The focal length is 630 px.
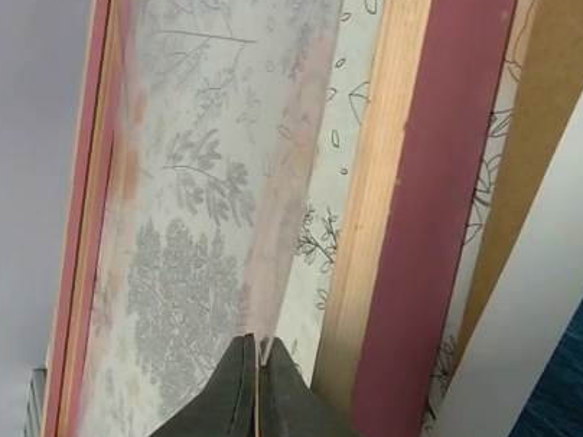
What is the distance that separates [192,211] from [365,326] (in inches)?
6.07

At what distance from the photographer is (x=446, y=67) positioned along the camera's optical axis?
12.0cm

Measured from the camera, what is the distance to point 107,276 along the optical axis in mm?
374

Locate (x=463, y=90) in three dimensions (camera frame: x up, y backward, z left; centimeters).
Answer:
(2.4, -12.3, -3.3)

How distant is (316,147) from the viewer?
18.3 cm

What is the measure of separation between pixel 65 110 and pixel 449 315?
46.8 cm

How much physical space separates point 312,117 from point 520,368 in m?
0.103

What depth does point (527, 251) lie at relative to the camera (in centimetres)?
11.0

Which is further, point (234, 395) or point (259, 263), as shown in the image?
point (259, 263)

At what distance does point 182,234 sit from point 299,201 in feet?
0.324

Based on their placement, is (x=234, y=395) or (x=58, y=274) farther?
(x=58, y=274)

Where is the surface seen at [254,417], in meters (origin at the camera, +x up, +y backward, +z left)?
(-0.032, -0.096, 0.006)

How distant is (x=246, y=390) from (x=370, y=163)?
0.166 feet

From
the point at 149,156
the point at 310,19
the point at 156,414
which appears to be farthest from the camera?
the point at 149,156

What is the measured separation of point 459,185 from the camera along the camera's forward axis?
0.126 meters

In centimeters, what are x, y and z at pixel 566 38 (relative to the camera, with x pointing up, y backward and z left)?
(3.0, -11.1, -4.7)

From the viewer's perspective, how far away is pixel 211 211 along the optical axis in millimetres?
246

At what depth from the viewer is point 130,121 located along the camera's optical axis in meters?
0.363

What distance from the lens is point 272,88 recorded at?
0.697 feet

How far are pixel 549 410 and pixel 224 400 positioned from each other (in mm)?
53

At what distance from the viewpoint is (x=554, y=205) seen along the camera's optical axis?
0.106 m

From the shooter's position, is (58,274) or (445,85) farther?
(58,274)

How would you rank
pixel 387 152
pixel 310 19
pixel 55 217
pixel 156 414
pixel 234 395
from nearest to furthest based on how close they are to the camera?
pixel 234 395 < pixel 387 152 < pixel 310 19 < pixel 156 414 < pixel 55 217
